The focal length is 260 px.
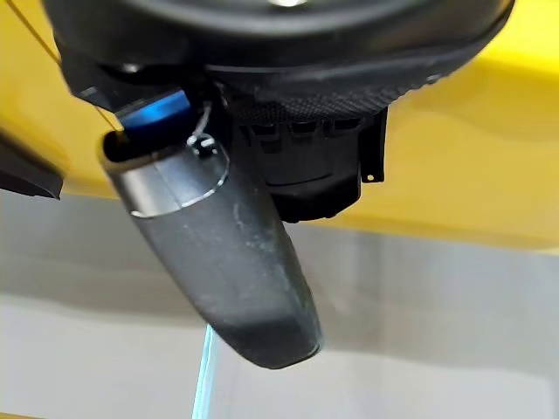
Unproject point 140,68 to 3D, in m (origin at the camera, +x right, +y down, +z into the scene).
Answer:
(-0.027, -0.030, 0.052)

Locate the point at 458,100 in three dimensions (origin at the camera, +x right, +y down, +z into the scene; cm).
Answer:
(6.4, -4.2, 9.4)

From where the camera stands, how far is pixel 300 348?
0.277ft

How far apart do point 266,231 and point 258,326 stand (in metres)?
0.03

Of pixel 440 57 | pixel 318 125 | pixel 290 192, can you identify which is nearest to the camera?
pixel 440 57

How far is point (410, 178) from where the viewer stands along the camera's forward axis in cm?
14.0

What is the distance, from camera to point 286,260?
0.233 ft

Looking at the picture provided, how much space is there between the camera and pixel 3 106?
0.400 feet

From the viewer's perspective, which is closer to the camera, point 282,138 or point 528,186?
point 282,138

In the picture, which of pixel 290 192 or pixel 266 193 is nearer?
pixel 266 193

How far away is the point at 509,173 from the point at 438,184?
0.098 ft

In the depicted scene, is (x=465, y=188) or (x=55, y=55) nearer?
(x=55, y=55)

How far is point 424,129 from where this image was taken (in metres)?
0.11

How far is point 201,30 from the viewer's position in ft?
0.14

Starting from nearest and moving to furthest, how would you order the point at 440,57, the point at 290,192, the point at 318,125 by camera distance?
the point at 440,57, the point at 318,125, the point at 290,192

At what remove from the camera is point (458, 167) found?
0.410ft

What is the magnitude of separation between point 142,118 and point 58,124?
116 mm

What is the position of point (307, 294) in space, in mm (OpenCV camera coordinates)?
(9, 24, 82)

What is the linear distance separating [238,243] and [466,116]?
9.9 centimetres

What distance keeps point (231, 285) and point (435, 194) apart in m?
0.14

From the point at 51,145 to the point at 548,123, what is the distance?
0.24 m

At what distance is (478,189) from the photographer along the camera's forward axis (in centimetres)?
14.3

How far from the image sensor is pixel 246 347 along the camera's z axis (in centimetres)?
8.5
